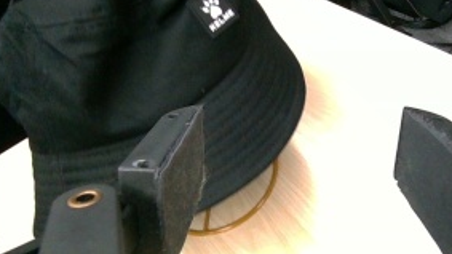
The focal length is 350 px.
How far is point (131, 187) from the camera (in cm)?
6.9
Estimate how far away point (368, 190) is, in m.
0.362
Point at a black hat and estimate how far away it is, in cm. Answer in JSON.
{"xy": [136, 37], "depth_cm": 23.2}
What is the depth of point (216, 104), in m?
0.248
